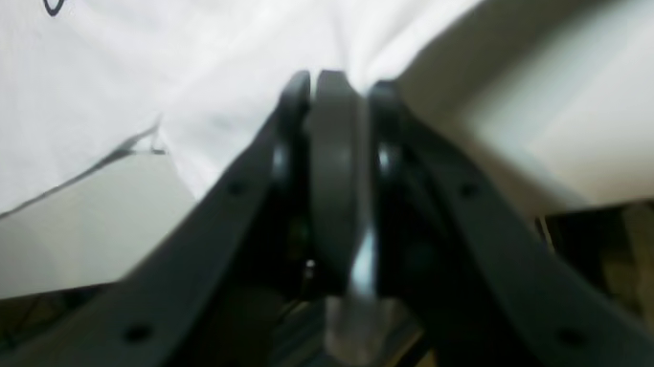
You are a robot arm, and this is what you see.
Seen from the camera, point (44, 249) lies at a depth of 326 millimetres.
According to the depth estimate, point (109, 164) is 261 millimetres from the camera.
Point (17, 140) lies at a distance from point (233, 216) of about 282 millimetres.
